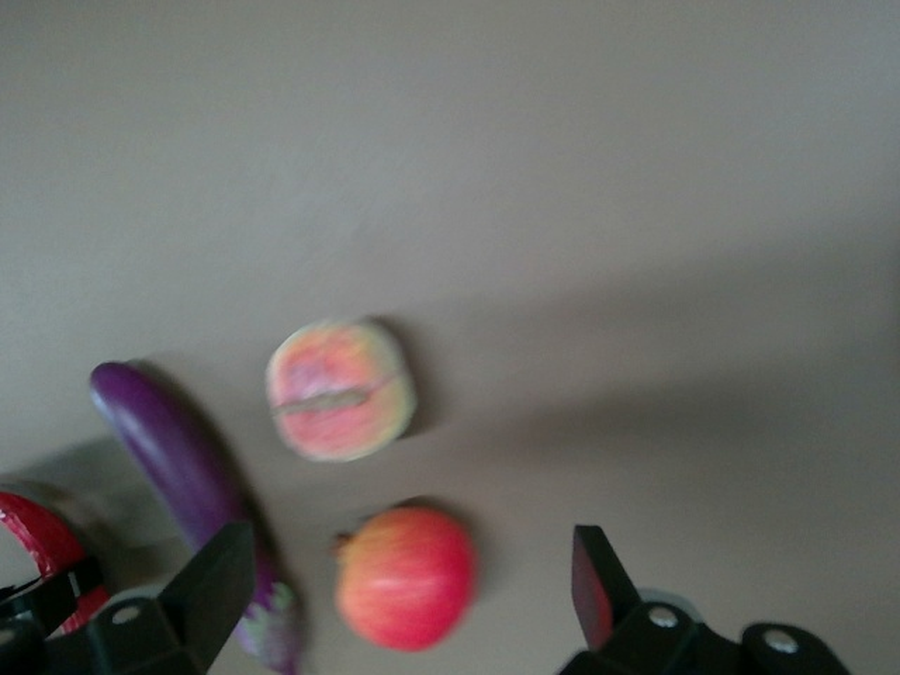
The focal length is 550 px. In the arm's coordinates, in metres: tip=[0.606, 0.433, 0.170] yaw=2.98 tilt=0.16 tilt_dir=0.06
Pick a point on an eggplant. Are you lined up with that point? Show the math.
Eggplant: pixel (163, 435)
Where the gripper would land: (476, 397)
Gap right in the picture ~ -0.183 m
Gap up in the picture ~ -0.020 m
Picture right, in the arm's axes = (cos(yaw), sin(yaw)) = (cos(2.98), sin(2.98)) = (-0.987, 0.161)
Picture up, in the arm's axes = (-sin(yaw), cos(yaw)) = (-0.161, -0.987)
Move = gap right * picture right + gap up * picture up = -0.183 * (-0.987, 0.161) + (-0.020) * (-0.161, -0.987) = (0.184, -0.010) m
New position = tip + move = (0.606, 0.433) + (0.184, -0.010) = (0.790, 0.423) m
Length of the move = sqrt(0.184**2 + (-0.010)**2) = 0.184 m
Lined up (within 0.02 m)? 0.184 >= 0.02, so no
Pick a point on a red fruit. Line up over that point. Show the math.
Red fruit: pixel (408, 566)
Where the gripper would land: (476, 397)
Gap right in the picture ~ -0.030 m
Gap up in the picture ~ -0.077 m
Picture right, in the arm's axes = (cos(yaw), sin(yaw)) = (cos(2.98), sin(2.98)) = (-0.987, 0.161)
Picture up, in the arm's axes = (-sin(yaw), cos(yaw)) = (-0.161, -0.987)
Move = gap right * picture right + gap up * picture up = -0.030 * (-0.987, 0.161) + (-0.077) * (-0.161, -0.987) = (0.042, 0.071) m
New position = tip + move = (0.606, 0.433) + (0.042, 0.071) = (0.648, 0.504) m
Length of the move = sqrt(0.042**2 + 0.071**2) = 0.082 m
Lined up before moving (within 0.02 m)? 0.082 >= 0.02, so no
